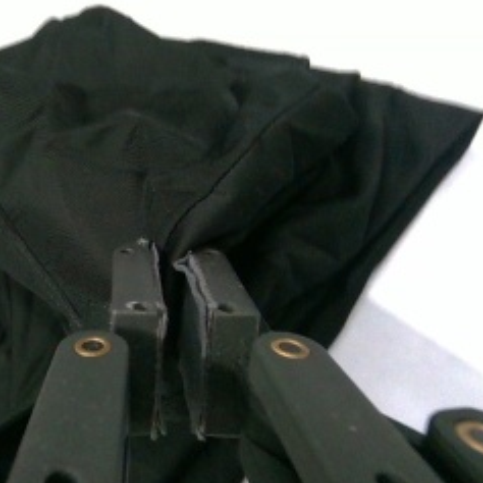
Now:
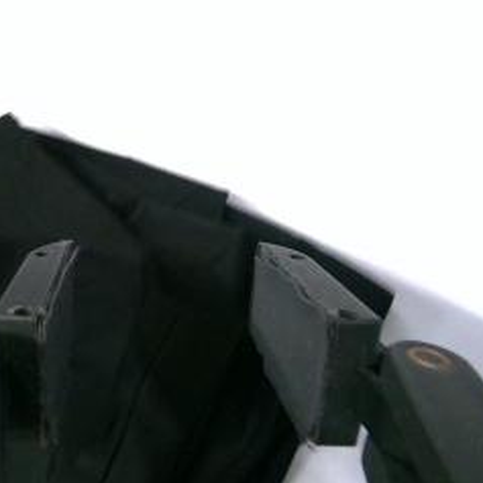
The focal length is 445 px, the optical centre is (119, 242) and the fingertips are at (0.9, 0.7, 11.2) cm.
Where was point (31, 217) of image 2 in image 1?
[112, 72]
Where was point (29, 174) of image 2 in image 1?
[113, 41]
